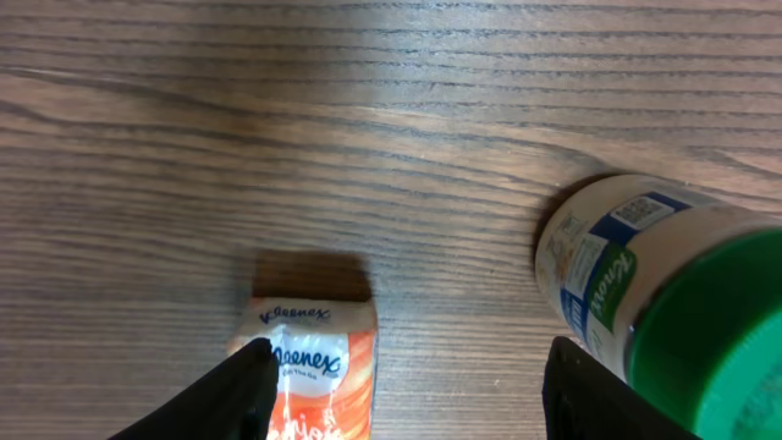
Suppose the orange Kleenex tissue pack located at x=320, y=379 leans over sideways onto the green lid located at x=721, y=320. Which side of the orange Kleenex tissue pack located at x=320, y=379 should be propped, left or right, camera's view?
Right.
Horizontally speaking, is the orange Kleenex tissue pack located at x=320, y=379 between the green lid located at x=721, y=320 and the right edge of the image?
No.
